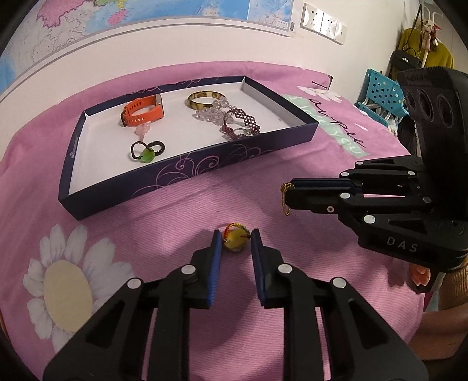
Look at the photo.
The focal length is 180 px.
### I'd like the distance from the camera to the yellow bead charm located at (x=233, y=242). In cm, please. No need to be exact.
It's 12 centimetres away.

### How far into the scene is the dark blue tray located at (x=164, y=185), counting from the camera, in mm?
It's roughly 151 millimetres from the lens.

